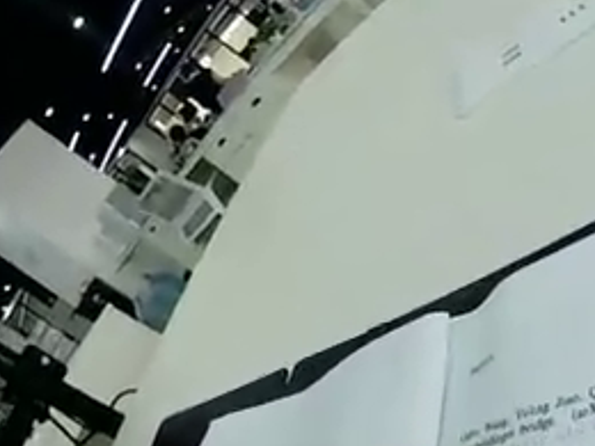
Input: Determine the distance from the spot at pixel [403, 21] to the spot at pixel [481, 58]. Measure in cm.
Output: roughly 29.7 centimetres
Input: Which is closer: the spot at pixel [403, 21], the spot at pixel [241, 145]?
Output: the spot at pixel [403, 21]
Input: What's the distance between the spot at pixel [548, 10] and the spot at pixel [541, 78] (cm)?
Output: roughly 7.7 centimetres
